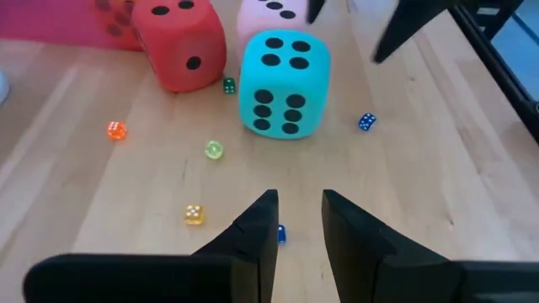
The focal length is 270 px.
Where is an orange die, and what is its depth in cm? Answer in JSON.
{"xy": [116, 130], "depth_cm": 27.6}
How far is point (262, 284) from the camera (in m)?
0.062
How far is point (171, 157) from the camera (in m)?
0.270
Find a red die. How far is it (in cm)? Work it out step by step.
Location: (178, 26)
Opposite edges: (146, 54), (220, 24)
Size in pixels = sqrt((220 - 146)**2 + (54 - 24)**2) = 80 px
Physical size ~ 8.8 cm
Depth = focal length * physical size / size in pixels = 270 * 8.8 / 80 = 29.7 cm
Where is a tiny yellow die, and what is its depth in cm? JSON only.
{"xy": [194, 210], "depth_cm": 23.8}
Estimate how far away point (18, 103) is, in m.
0.292
